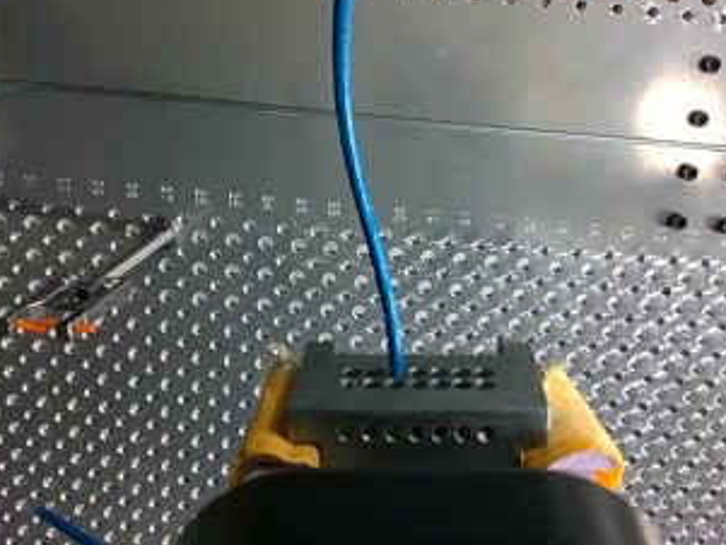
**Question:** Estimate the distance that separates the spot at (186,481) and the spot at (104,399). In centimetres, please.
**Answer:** 7.9 cm

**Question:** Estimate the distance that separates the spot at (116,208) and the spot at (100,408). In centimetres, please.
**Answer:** 13.6 cm

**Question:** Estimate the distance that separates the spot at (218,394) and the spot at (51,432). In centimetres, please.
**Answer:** 11.6 cm

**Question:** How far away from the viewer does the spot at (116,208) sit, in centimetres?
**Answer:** 44.8 cm

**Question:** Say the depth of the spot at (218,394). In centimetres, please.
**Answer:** 47.9 cm

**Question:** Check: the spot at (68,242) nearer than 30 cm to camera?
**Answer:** no

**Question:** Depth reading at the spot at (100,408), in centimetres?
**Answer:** 48.7 cm

